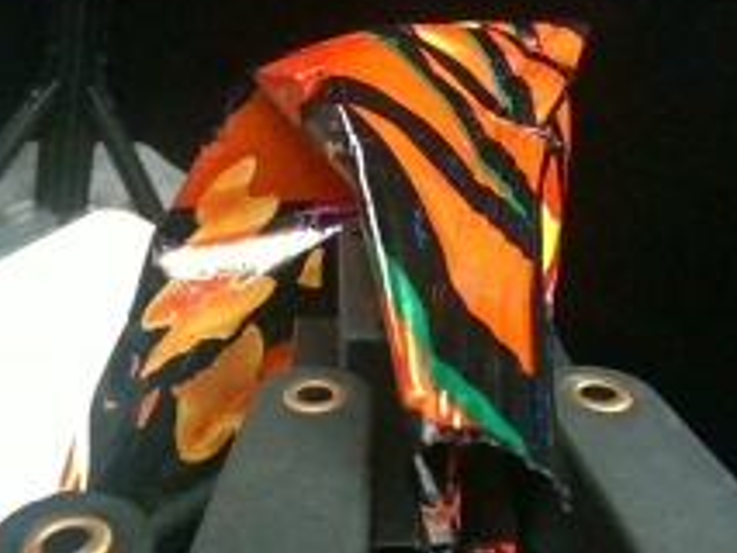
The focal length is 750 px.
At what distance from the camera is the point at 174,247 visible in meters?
0.122

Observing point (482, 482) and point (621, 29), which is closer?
point (482, 482)

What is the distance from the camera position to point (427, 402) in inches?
2.80

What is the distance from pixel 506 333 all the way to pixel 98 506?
41mm

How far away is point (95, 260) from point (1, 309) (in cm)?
7.8

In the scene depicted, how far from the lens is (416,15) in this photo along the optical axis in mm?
1163

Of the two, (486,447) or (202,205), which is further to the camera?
(202,205)

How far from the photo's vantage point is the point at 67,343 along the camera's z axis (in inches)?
17.08

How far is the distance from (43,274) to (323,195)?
16.39 inches

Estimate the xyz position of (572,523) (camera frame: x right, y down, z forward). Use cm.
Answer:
(1.9, 2.3, 7.0)

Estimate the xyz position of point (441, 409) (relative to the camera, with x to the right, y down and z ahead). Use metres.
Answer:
(0.007, 0.012, 0.071)

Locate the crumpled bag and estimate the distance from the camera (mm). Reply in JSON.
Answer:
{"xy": [423, 236], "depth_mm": 81}

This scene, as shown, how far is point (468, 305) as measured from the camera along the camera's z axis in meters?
0.078

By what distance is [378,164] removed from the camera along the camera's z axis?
0.277ft

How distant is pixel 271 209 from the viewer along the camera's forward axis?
114mm

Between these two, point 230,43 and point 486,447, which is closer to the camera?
point 486,447

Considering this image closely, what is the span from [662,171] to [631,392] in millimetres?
1140

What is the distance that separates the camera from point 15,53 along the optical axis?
1298mm
